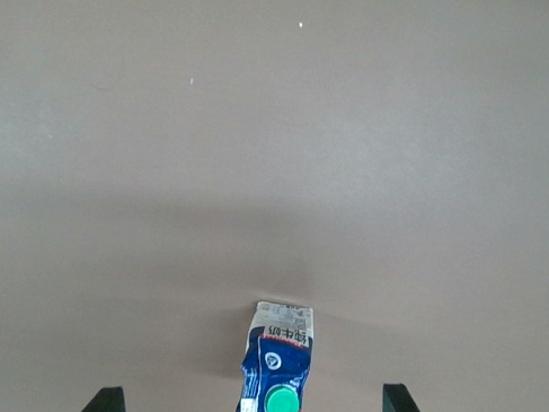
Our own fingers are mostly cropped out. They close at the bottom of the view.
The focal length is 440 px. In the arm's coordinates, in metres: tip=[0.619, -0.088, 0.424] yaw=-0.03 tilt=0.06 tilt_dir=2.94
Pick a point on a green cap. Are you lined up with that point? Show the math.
Green cap: pixel (282, 400)
Spot straight below the gripper: (290, 244)
Offset right in the picture ~ -0.002 m
Offset up in the picture ~ -0.122 m
Picture right, in the arm's axes = (cos(yaw), sin(yaw)) = (cos(-0.03), sin(-0.03)) = (1.000, -0.030)
Picture up, in the arm's axes = (-sin(yaw), cos(yaw)) = (0.030, 1.000)
Move = offset right * picture right + offset up * picture up = -0.002 * (1.000, -0.030) + (-0.122) * (0.030, 1.000) = (-0.006, -0.122) m
New position = tip + move = (0.619, -0.088) + (-0.006, -0.122) = (0.613, -0.210) m
Length of the move = sqrt((-0.006)**2 + (-0.122)**2) = 0.122 m
Lined up (within 0.02 m)? 0.122 >= 0.02, so no
